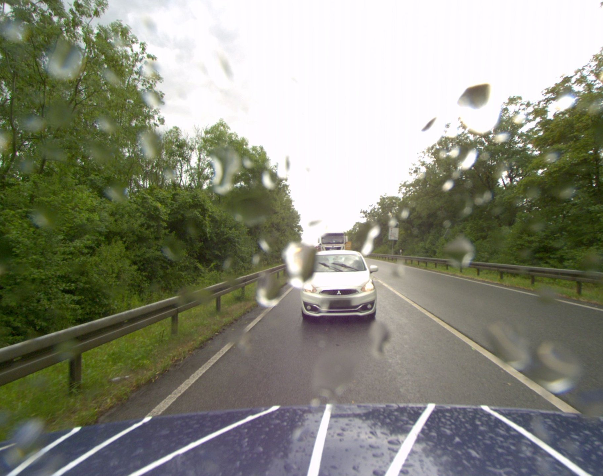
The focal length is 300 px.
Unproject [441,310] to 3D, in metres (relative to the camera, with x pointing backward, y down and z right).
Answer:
(-7.25, 1.85, 3.58)

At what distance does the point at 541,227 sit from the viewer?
502 inches

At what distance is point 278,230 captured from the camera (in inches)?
1560

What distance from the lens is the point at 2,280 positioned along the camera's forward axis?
650 cm

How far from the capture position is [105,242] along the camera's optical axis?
981 centimetres

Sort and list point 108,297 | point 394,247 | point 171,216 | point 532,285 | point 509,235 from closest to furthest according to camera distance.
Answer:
point 108,297 → point 532,285 → point 171,216 → point 509,235 → point 394,247

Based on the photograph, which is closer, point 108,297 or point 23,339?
point 23,339

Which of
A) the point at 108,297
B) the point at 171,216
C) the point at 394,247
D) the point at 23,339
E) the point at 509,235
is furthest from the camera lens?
the point at 394,247

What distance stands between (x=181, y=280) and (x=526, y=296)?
12625 mm

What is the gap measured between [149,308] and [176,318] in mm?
5473

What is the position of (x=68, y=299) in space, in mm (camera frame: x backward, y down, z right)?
(-7817, 1508, -5534)

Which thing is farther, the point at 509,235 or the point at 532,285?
the point at 509,235

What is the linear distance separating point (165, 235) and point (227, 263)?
18.4ft

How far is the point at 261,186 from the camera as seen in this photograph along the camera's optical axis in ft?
79.0

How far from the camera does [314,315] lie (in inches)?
231

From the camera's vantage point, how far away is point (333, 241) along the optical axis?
2983 cm

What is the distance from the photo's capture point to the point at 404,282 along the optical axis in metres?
13.4

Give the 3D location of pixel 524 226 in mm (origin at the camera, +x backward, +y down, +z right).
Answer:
(-13163, -519, 10439)

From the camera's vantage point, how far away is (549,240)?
40.8 ft

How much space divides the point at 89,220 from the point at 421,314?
9041 mm

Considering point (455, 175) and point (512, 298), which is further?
point (455, 175)

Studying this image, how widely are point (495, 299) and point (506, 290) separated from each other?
216cm

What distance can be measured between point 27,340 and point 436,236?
94.0ft
